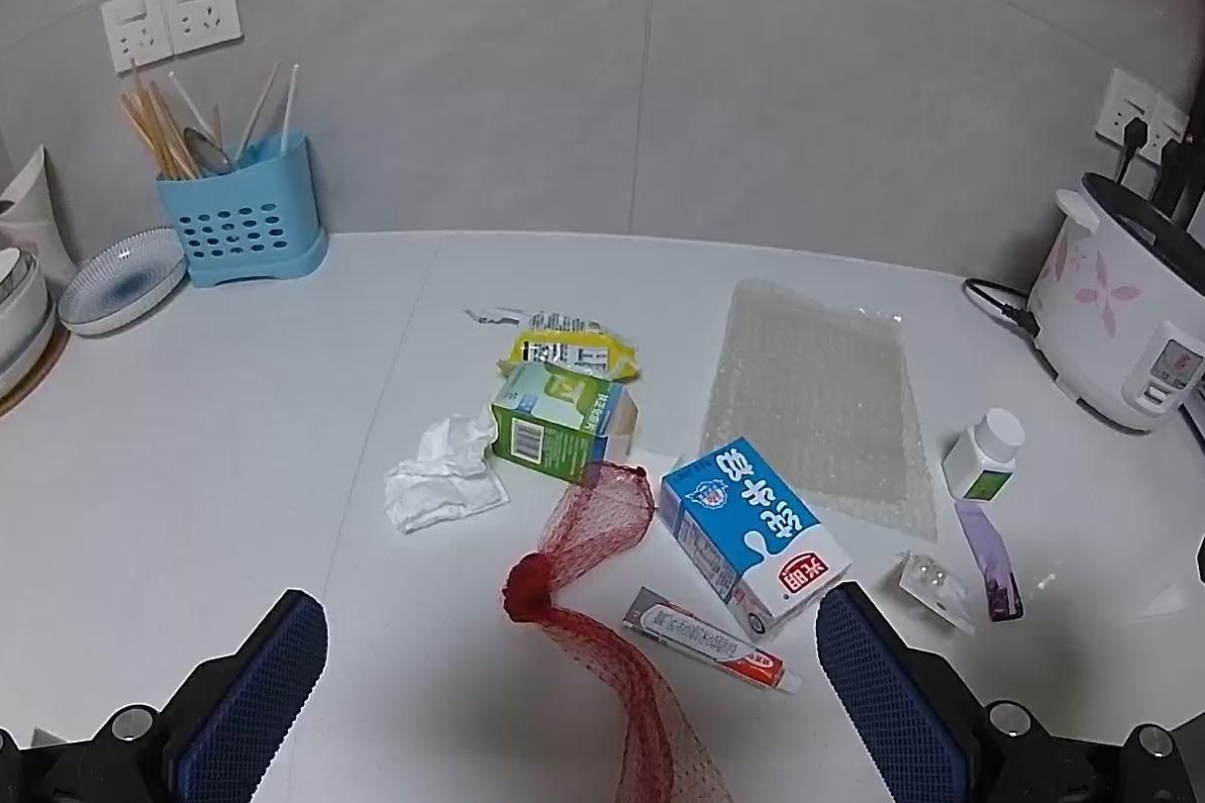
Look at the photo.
[request] To sit in the horizontal centre of the image, should the blue utensil holder at x=252, y=221 move right or left?
Options: left | right
[reply] right
[request] Relative to where the milk carton at x=753, y=539 is, is the blue utensil holder at x=252, y=221 farther from the lens or closer to it?
Options: closer | farther
[reply] farther
[request] in the photo, does the green carton at x=560, y=418 have to go down or up to get to the milk carton at x=753, y=539?
Options: down | up
[reply] down
[request] Does the green carton at x=560, y=418 come in narrower than 0.06 m?
Options: Yes | No
[reply] No
[request] Relative to the milk carton at x=753, y=539, tell me if the green carton at x=560, y=418 is right or left in the image.
Options: left | right
[reply] left
